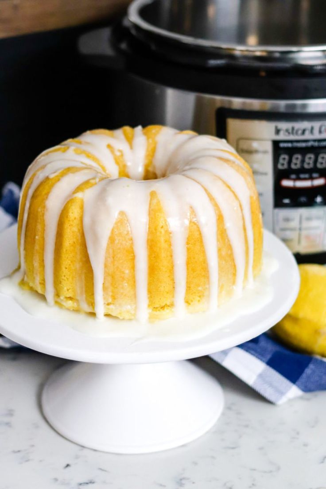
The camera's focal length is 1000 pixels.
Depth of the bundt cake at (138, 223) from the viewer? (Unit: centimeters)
It's roughly 73.1 centimeters from the lens.
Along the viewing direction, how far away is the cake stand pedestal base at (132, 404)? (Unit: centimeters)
I'd say 78.7 centimeters.
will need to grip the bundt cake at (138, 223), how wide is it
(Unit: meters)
Probably around 0.180 meters.
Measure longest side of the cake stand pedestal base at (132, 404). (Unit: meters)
0.142 meters.
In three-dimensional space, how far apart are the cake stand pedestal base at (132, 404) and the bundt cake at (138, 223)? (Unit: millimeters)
Around 152 millimeters, point to point.
